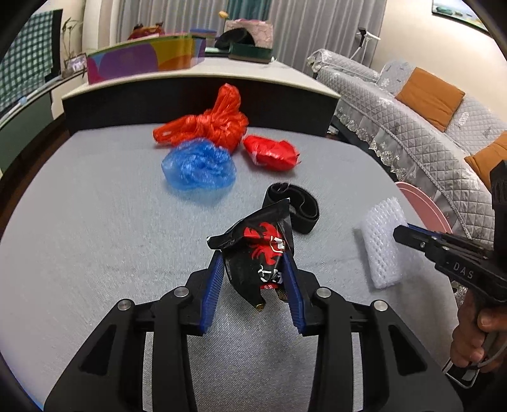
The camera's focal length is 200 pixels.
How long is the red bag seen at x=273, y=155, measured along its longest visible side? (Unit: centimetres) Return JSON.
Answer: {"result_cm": 7.1}
